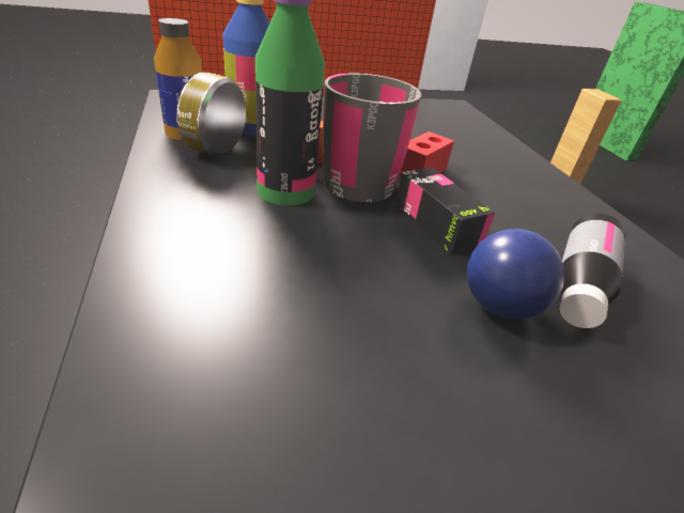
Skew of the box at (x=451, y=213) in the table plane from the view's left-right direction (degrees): 63
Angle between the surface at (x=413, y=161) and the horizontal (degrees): 90
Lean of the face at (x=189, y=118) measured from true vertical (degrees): 12
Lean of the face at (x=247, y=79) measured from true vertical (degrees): 0
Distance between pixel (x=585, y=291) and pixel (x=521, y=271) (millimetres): 59
